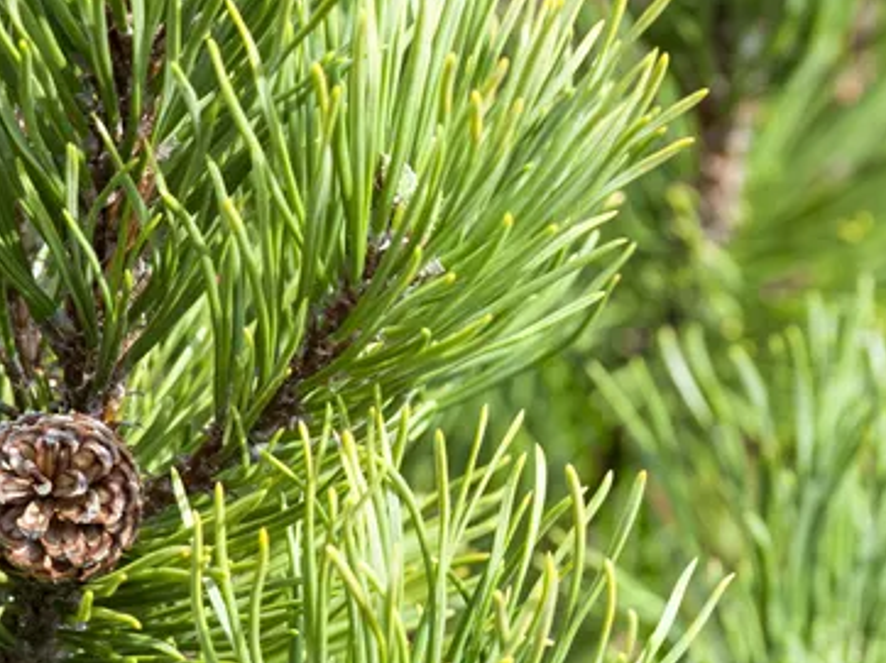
[request] So how far away from us is the pine cone at (55,497) in this picture? In mm, please.
[reply] 474
[request] How wide should I open the fingers to get around the pine branch at (282,397)? In mm, please.
[reply] 6
[request] the depth at the pine branch at (282,397)? In mm, please.
[reply] 498
